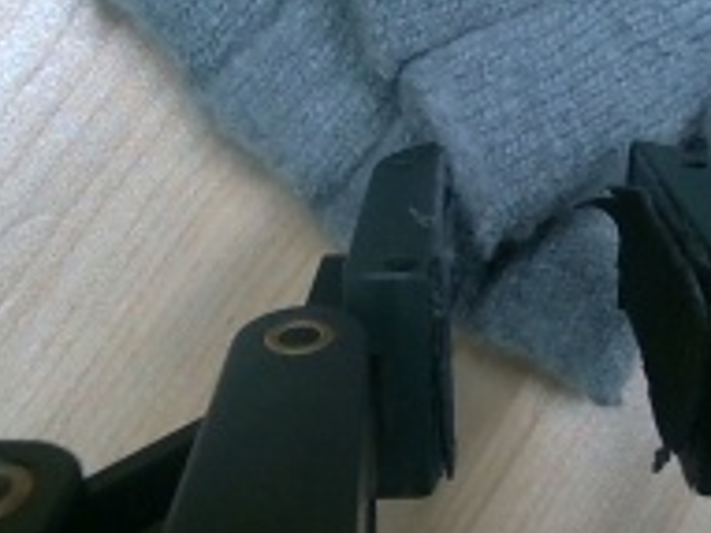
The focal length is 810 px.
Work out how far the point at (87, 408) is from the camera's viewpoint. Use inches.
4.5
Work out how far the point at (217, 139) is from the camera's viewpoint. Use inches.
4.5
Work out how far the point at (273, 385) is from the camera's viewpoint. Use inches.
2.7
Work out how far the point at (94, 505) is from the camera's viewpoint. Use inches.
2.7
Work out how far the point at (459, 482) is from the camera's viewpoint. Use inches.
4.5
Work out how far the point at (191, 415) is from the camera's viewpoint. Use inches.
4.5
